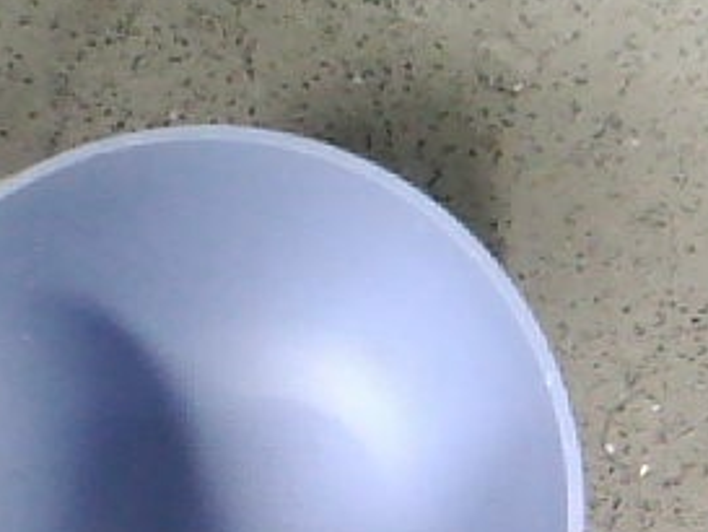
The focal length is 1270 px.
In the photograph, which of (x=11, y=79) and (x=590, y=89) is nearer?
(x=590, y=89)

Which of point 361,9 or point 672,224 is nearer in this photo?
point 672,224

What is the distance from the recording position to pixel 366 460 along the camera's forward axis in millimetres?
295

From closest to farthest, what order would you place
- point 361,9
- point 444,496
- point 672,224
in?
point 444,496, point 672,224, point 361,9

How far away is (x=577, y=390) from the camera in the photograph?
0.304 meters

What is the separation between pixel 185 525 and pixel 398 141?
111 millimetres

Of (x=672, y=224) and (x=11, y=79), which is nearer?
(x=672, y=224)

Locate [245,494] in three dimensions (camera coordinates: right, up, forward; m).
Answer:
(-0.026, -0.054, 0.299)

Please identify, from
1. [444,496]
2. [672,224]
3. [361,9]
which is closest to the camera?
[444,496]

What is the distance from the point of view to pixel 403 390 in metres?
0.285

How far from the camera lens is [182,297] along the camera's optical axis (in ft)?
0.967

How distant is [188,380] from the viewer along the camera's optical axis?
0.304 meters

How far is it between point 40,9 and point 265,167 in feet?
0.422

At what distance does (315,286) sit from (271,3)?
9.8cm

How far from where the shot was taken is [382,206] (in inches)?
9.90

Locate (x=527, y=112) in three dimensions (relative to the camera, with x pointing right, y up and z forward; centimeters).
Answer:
(4.5, 3.9, 32.7)

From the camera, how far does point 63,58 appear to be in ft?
1.147

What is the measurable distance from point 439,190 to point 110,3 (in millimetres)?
106

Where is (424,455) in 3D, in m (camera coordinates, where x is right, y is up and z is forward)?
(0.016, -0.043, 0.283)

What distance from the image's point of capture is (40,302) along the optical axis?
28.3 centimetres

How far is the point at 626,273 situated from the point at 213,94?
0.118 m

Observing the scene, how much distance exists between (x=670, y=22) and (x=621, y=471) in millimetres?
117

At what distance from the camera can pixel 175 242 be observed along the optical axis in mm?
280
